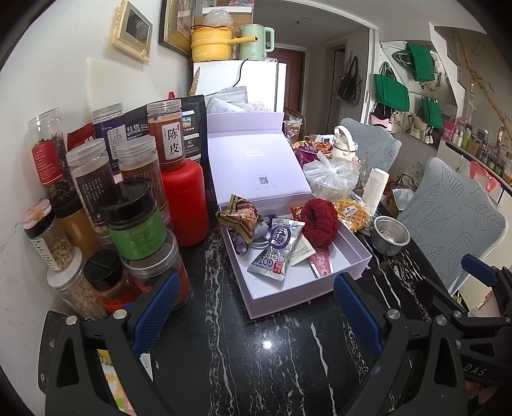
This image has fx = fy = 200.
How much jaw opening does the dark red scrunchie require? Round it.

7 centimeters

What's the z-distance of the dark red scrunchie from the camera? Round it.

36 centimeters

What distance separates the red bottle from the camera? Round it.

30 centimeters

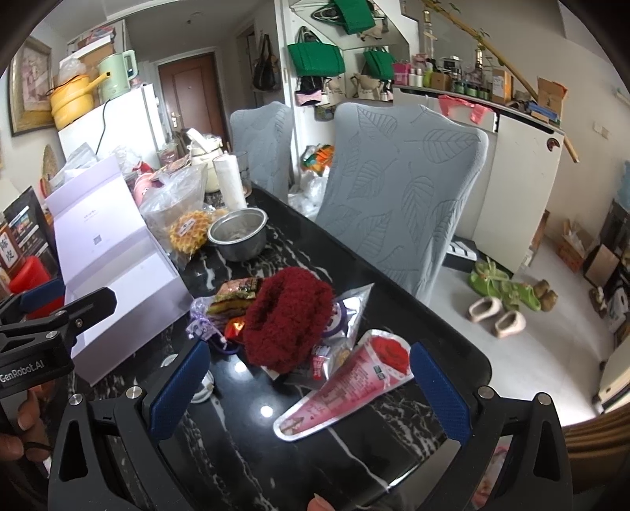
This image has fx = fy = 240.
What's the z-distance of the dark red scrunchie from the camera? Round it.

20 centimeters

